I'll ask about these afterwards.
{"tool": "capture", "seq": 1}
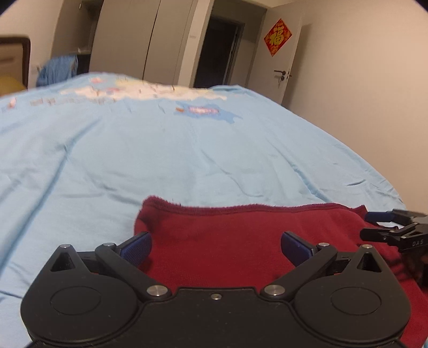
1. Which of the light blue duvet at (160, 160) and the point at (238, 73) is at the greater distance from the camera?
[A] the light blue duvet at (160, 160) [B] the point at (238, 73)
B
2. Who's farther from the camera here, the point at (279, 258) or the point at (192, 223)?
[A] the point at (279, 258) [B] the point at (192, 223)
B
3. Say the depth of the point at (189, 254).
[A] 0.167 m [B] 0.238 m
A
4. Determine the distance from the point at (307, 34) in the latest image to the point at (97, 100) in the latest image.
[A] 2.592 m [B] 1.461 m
A
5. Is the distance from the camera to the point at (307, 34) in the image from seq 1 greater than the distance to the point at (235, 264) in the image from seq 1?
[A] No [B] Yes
B
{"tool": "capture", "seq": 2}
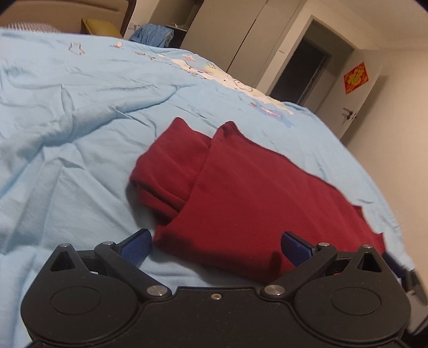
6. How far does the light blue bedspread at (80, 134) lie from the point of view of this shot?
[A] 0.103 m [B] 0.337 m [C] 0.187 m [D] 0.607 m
C
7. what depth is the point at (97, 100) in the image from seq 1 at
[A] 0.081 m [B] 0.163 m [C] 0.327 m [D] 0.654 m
D
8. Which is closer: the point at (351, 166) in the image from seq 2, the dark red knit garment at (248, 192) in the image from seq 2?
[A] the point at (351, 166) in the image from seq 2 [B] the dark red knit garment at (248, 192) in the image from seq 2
B
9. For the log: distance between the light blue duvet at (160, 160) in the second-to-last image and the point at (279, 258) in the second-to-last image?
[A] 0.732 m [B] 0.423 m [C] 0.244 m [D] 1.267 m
C
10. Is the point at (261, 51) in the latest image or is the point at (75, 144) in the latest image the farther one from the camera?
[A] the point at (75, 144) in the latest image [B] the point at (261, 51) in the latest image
B
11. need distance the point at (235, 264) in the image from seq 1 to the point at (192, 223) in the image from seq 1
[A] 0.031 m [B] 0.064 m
B
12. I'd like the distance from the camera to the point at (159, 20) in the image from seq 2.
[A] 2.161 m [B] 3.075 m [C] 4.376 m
A
